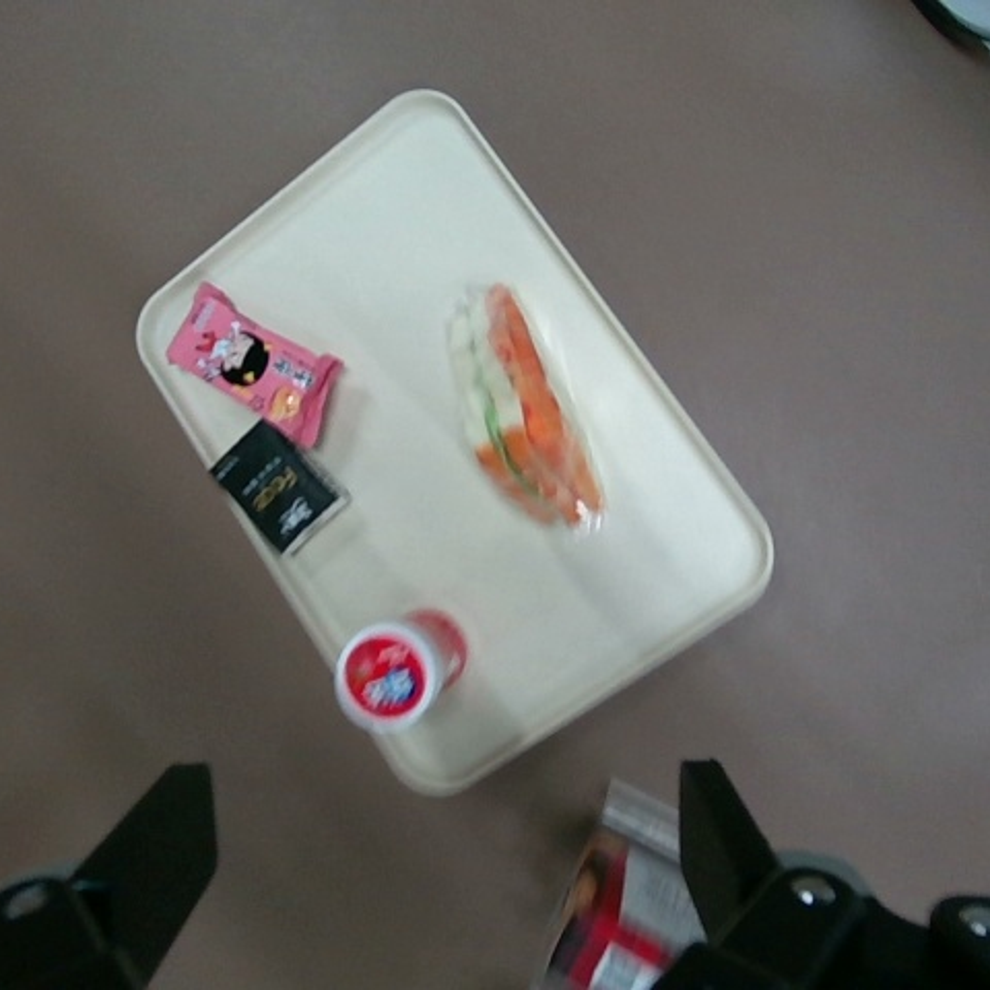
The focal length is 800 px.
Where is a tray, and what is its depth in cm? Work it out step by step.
Pixel: (661, 485)
Opposite edges: (257, 211), (611, 694)
Apparent size = √((611 − 257)² + (694 − 211)²) = 599 px
Physical size ≈ 38.1 cm
Distance = focal length × physical size ÷ apparent size = 800 × 38.1 ÷ 599 = 50.9 cm
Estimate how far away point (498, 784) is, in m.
0.49
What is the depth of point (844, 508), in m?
0.46
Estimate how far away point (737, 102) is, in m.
0.47
